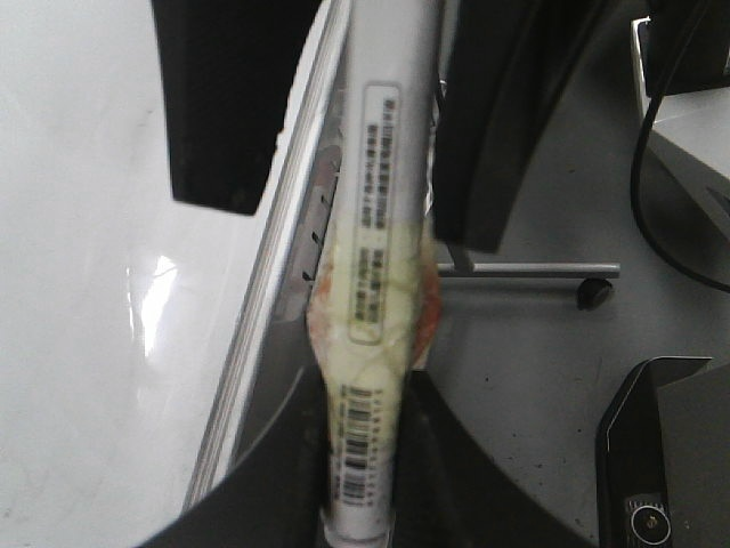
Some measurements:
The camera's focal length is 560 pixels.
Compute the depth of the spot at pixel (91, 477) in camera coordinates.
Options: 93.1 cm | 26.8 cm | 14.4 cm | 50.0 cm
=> 26.8 cm
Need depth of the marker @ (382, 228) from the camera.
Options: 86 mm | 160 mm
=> 86 mm
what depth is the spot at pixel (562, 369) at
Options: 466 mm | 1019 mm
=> 1019 mm
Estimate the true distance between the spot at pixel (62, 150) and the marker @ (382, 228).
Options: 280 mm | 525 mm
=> 280 mm
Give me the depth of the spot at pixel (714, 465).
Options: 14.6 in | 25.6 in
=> 25.6 in
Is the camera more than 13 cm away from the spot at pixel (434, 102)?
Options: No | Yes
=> No
